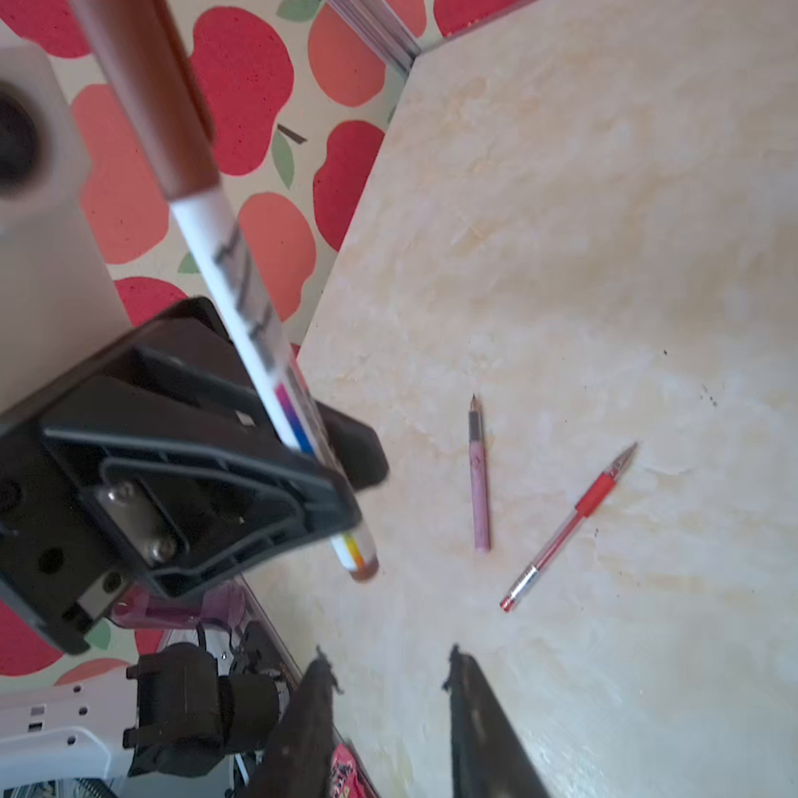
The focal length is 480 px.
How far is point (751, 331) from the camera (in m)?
0.280
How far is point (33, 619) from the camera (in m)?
0.131
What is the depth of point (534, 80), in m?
0.483
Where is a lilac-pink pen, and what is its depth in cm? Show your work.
Pixel: (474, 412)
Opposite edges: (473, 395), (482, 551)
Size in the image = √((482 − 473)² + (551 − 395)²) = 156 px
Actual size ≈ 12.3 cm
Depth = focal length × actual size ÷ size in the image = 480 × 12.3 ÷ 156 = 37.8 cm
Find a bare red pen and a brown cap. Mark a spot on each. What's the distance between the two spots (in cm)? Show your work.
Bare red pen: at (607, 480), depth ≈ 30.8 cm
Brown cap: at (131, 28), depth ≈ 7.2 cm
Difference across the image ≈ 20.4 cm
Depth difference = 30.8 − 7.2 = 23.6 cm
Total distance = √(difference across the image² + depth difference²) = √(20.4² + 23.6²) = 31.2 cm
